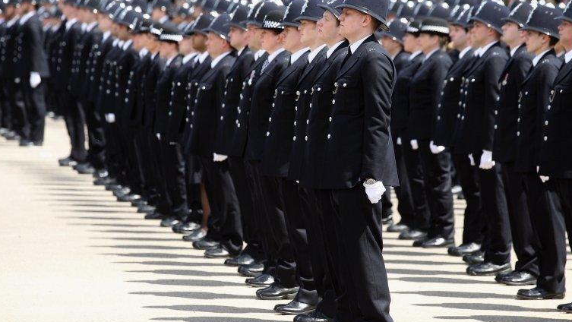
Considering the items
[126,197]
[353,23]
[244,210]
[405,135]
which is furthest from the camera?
[126,197]

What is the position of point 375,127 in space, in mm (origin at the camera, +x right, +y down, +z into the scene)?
(493, -182, 14125)

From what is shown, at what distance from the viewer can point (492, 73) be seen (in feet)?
69.3

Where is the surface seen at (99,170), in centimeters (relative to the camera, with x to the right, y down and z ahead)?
(-257, 13, 3544)

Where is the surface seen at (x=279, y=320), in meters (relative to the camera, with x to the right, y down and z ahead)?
(-0.04, 1.02, 16.38)

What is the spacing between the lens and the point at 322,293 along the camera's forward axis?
16125 millimetres

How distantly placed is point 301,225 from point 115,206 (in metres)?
13.2

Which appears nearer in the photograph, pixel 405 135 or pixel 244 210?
pixel 244 210

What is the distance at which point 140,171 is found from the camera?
2959 cm

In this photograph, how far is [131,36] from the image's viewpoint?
3028 centimetres

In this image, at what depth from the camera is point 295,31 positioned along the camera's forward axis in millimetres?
17687

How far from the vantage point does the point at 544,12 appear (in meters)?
18.7

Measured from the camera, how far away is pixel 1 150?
135 ft

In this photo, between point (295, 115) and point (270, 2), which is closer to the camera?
point (295, 115)

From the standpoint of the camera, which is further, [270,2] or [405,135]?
[405,135]

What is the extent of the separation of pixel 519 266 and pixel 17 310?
14.7 feet

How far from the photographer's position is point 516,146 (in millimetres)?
18390

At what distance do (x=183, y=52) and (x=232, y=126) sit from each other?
5177mm

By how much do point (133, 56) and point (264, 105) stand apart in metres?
11.1

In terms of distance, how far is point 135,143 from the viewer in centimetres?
2942

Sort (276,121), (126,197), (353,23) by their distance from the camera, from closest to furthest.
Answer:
(353,23), (276,121), (126,197)

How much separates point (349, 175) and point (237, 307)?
130 inches

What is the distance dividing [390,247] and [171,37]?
13.2 ft
